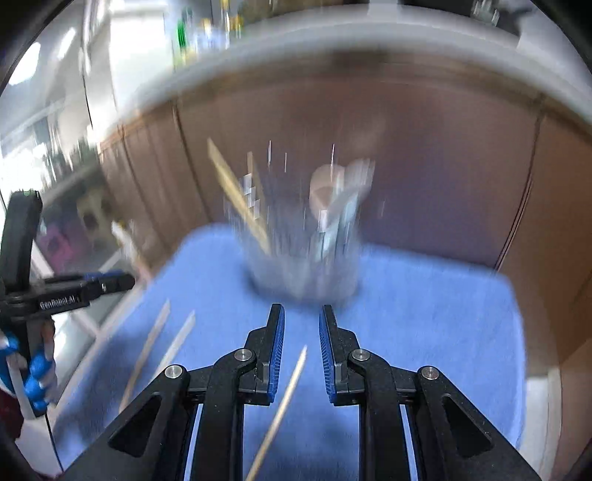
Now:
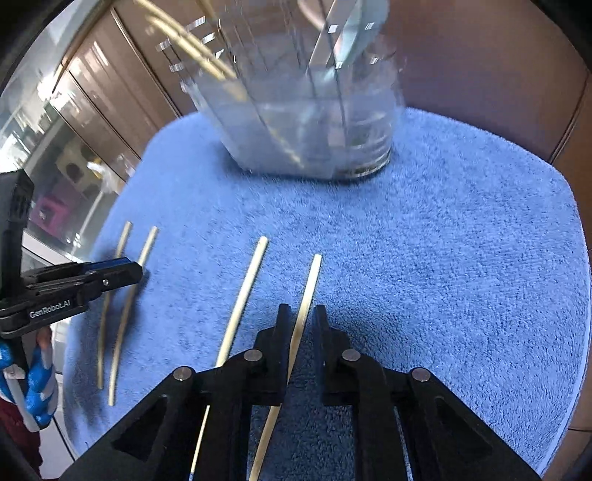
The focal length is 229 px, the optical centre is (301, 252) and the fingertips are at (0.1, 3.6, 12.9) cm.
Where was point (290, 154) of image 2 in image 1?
[293, 286]
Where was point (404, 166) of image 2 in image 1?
[367, 294]
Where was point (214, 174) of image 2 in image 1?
[240, 288]
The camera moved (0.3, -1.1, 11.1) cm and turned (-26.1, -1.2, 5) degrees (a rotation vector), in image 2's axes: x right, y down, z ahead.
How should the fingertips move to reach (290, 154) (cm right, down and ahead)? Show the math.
Same point in image 1: (293, 286)
Lens distortion: too large to triangulate
Depth by eye ≈ 15.6 cm
Right of the camera ≈ -0.8 cm
Down from the camera ≈ -7.1 cm
Offset = (right, down, depth) - fingertips = (-0.8, -7.1, 15.6) - (0.1, 3.6, 12.9) = (-0.9, -10.7, 2.7) cm
Between the fingers? no
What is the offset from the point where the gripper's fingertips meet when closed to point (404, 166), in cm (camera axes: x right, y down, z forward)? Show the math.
Same point in image 1: (367, 294)
Lens distortion: too large to triangulate
Depth by eye ≈ 16.2 cm
Right of the camera ≈ 8.4 cm
Down from the camera ≈ -7.0 cm
Offset = (right, down, depth) - fingertips = (8.4, -7.0, 16.2) - (0.1, 3.6, 12.9) = (8.3, -10.6, 3.3) cm
Between the fingers? no
